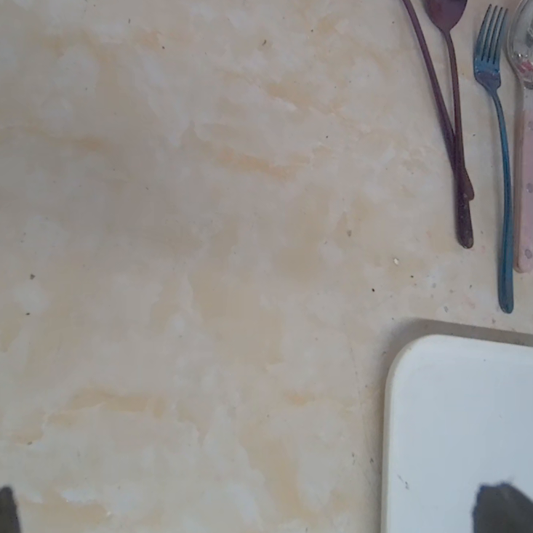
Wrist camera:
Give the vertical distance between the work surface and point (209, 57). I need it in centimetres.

Its height is 0.0 centimetres.

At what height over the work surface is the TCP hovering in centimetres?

I'd estimate 15.6 centimetres.

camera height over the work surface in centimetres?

It's 25.5 centimetres up.

